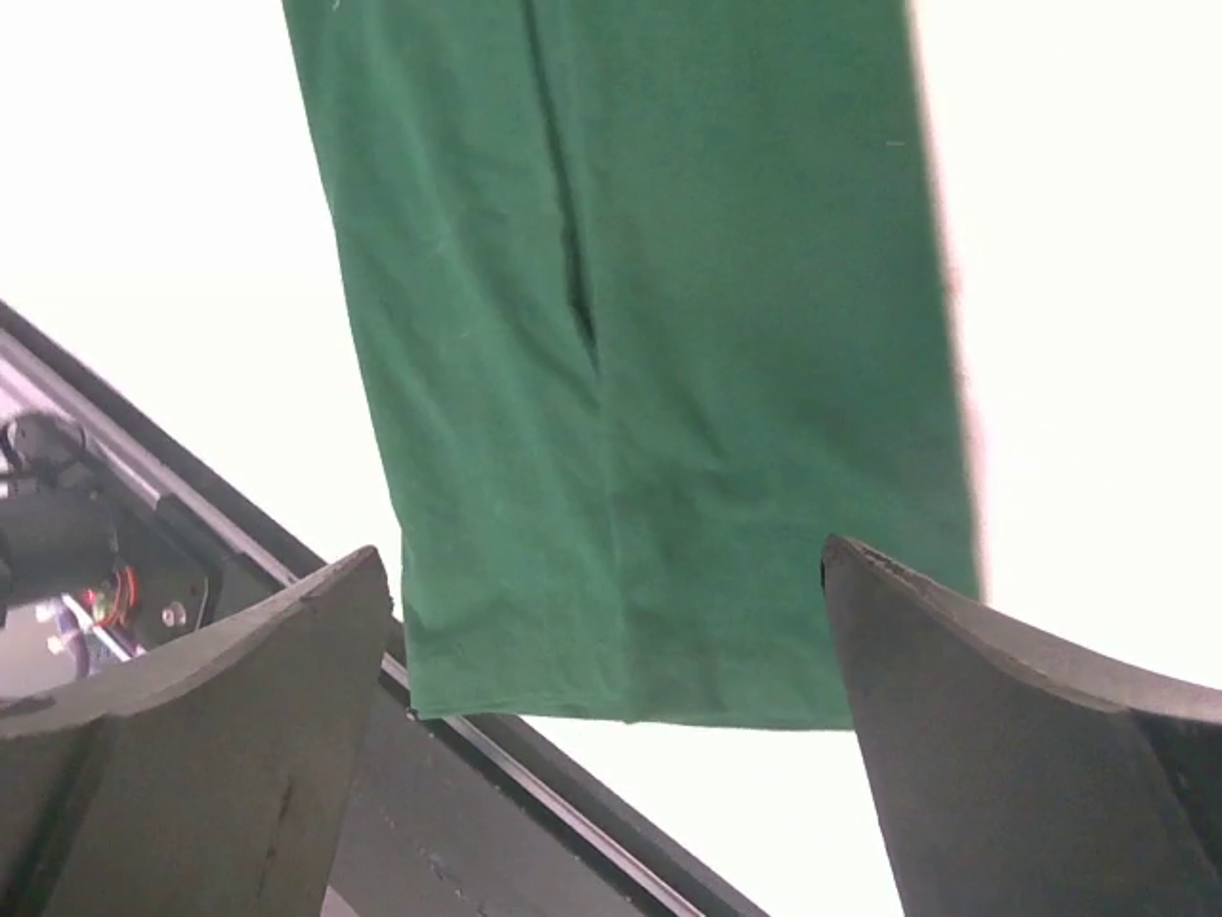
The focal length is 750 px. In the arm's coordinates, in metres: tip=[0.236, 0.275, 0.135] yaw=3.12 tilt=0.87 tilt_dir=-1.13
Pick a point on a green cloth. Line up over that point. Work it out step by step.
Green cloth: pixel (634, 224)
Going straight down, the gripper lands at: (773, 480)
Error right in the picture ≈ -0.052 m
Error up in the picture ≈ 0.090 m
Picture right, in the arm's axes = (cos(yaw), sin(yaw)) = (cos(3.12), sin(3.12)) = (-1.000, 0.022)
Picture up, in the arm's axes = (-sin(yaw), cos(yaw)) = (-0.022, -1.000)
Move = error right × picture right + error up × picture up = -0.052 × (-1.000, 0.022) + 0.090 × (-0.022, -1.000) = (0.050, -0.091) m
Target = tip + move = (0.236, 0.275) + (0.050, -0.091) = (0.286, 0.184) m
Distance to move = √(0.050² + (-0.091)²) = 0.104 m
Lined up before the move (within 0.02 m)? 0.104 ≥ 0.02, so no
